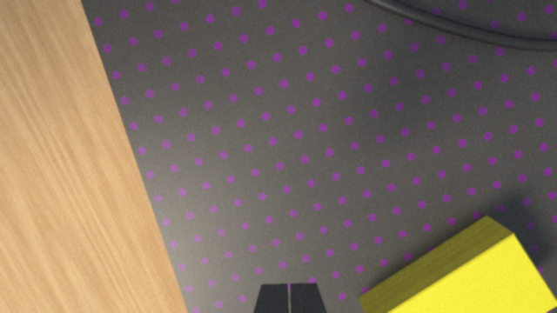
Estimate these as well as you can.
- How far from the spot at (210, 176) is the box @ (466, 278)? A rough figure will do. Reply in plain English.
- I'd say 14 cm.
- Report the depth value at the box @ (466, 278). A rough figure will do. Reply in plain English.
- I'd say 21 cm.
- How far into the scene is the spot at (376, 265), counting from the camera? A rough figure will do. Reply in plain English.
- It's roughly 24 cm from the lens.
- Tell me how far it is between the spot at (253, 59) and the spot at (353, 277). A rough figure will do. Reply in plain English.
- Somewhere around 13 cm.
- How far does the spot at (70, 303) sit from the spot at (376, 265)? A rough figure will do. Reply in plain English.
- It's about 18 cm.
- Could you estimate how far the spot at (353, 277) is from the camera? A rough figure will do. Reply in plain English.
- It's roughly 24 cm from the lens.
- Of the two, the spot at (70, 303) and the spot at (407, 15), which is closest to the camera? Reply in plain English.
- The spot at (407, 15) is closer to the camera.
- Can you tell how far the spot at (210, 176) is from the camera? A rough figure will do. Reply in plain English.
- I'd say 23 cm.
